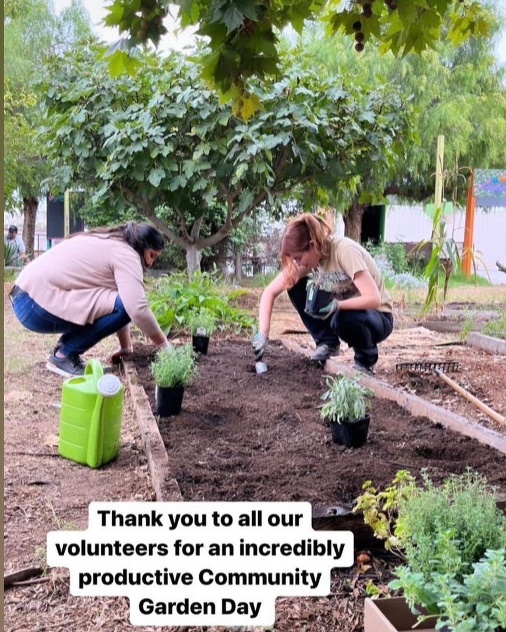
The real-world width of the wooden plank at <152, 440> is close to 0.09 meters.
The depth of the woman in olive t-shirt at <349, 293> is 4.39 meters.
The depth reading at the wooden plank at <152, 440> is 4.57 meters.
